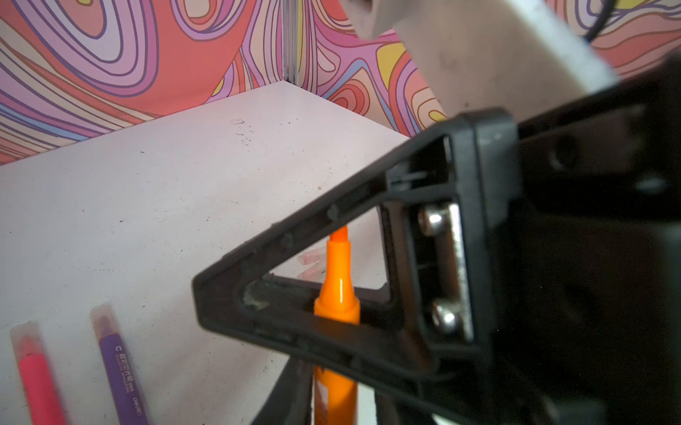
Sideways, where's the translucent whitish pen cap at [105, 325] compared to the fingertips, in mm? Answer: 233 millimetres left, more or less.
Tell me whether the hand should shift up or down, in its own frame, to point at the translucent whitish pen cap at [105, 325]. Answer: The gripper should go down.
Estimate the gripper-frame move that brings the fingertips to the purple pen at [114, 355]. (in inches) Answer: Move the gripper 8.2 inches left, 4.9 inches down and 3.0 inches forward.
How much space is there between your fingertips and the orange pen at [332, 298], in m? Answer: 0.034 metres, roughly.
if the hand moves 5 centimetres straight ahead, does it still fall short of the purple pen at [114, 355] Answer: yes
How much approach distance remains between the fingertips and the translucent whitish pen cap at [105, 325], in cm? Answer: I'd say 9.8 centimetres.
